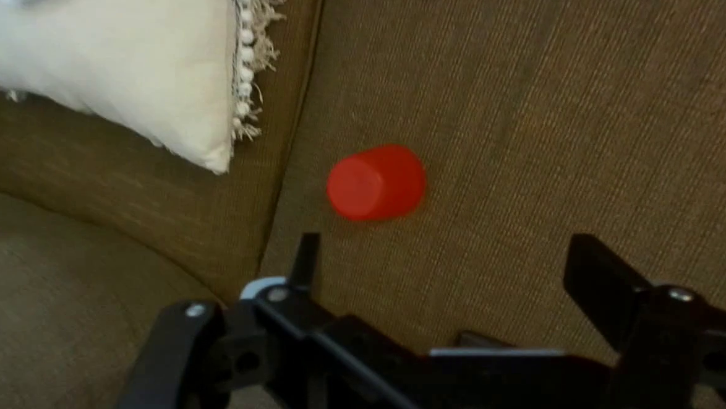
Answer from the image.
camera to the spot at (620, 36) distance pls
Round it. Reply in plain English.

Maybe 37 cm.

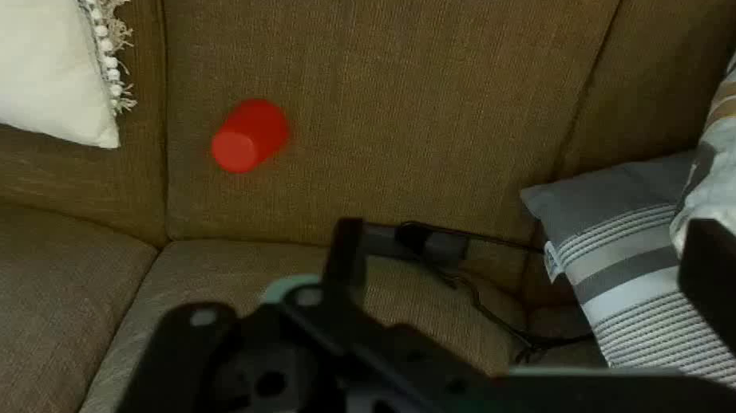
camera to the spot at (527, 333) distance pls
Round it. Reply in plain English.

Maybe 75 cm.

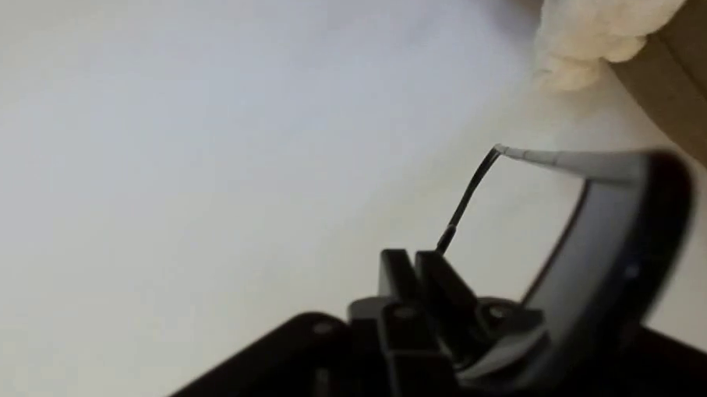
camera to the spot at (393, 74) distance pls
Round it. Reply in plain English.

Maybe 69 cm.

